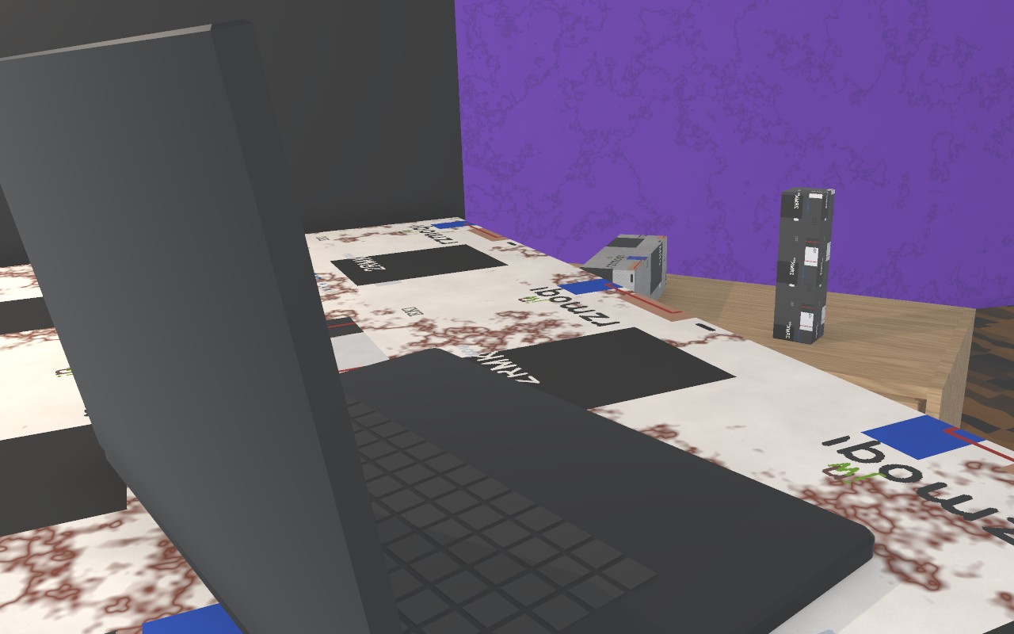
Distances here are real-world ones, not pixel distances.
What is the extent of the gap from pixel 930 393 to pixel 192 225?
81.1 centimetres

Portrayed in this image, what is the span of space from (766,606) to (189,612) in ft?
0.77

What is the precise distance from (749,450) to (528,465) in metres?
0.13

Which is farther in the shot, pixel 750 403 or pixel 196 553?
pixel 750 403

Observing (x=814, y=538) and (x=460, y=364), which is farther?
(x=460, y=364)

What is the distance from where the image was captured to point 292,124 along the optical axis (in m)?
1.09

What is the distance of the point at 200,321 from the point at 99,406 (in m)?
0.25

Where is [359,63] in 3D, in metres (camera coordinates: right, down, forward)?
(-0.197, -0.337, 1.108)

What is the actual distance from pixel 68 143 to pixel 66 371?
0.43 m

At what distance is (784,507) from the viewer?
38.7cm

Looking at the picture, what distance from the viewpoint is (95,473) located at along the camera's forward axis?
471mm

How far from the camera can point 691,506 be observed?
39.0cm

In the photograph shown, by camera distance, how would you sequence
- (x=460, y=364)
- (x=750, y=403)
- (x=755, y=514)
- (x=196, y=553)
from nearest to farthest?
(x=196, y=553)
(x=755, y=514)
(x=750, y=403)
(x=460, y=364)

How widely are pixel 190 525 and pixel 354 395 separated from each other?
0.20 m

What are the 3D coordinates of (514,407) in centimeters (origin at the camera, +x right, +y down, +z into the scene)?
(0.5, 5.5, 50.9)

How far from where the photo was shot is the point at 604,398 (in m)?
0.55

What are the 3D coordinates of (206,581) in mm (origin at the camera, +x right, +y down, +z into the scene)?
(-129, 113, 358)

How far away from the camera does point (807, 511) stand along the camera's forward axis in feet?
1.25

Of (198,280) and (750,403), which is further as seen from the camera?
(750,403)

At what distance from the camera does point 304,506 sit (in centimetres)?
20.2

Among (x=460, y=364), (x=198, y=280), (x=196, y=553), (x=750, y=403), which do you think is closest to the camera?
(x=198, y=280)

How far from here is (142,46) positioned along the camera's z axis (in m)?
0.18

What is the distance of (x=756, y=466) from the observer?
452 mm
